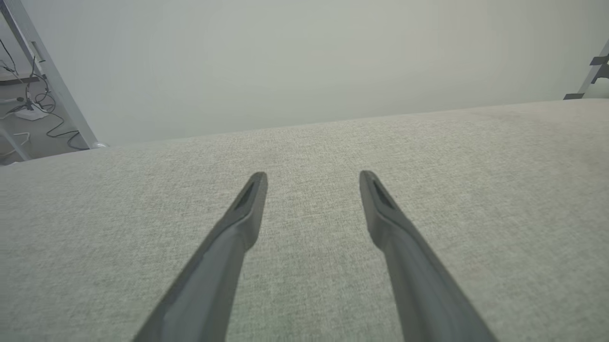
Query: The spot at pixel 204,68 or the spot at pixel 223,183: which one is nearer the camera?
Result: the spot at pixel 223,183
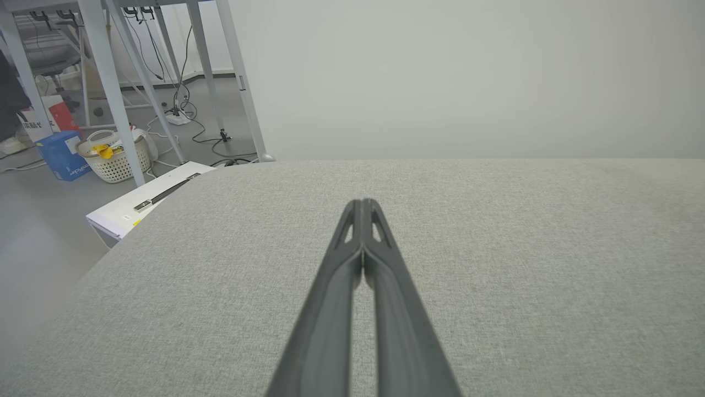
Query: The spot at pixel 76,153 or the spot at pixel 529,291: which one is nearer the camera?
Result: the spot at pixel 529,291
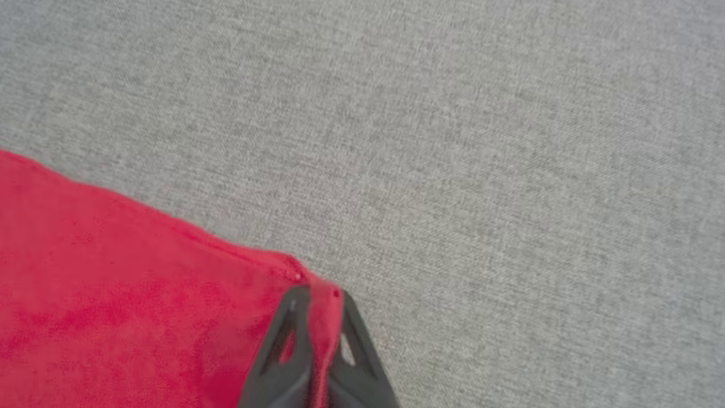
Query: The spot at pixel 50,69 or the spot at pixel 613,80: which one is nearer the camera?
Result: the spot at pixel 50,69
